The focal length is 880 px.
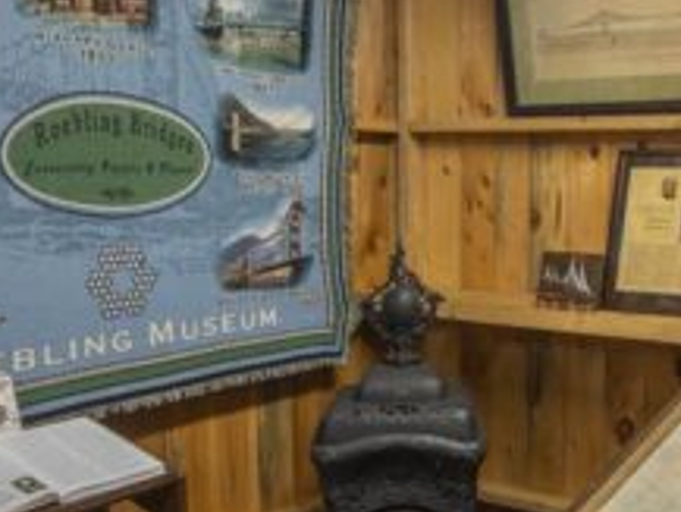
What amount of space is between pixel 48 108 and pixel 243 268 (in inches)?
22.8

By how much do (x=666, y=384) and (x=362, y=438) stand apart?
2.84 feet

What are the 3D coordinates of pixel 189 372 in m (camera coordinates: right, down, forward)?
(-0.33, 0.28, 2.26)

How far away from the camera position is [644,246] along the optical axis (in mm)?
2266

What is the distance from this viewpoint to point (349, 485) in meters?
2.17

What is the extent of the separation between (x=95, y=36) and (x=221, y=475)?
1.12m

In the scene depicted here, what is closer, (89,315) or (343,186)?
(89,315)

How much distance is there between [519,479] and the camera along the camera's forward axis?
8.76ft

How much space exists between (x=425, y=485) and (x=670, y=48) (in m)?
1.28

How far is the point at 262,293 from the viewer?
240 cm

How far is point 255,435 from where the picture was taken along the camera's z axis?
2.53m

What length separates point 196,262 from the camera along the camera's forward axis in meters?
2.26

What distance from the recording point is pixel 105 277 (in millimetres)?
2102

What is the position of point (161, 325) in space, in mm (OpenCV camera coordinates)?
(-386, 165, 2209)

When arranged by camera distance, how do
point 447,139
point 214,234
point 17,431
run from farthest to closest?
point 447,139
point 214,234
point 17,431

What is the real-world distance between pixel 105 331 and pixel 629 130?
4.50 ft

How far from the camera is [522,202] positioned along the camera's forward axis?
8.62 ft

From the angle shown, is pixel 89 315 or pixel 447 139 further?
pixel 447 139

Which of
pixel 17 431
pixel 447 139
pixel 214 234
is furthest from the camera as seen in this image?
pixel 447 139

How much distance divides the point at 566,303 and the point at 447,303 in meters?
0.37

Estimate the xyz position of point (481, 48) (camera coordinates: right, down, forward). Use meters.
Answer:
(0.44, -0.62, 2.68)

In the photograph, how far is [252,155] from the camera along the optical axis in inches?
93.4

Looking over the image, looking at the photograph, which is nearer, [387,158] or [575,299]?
[575,299]
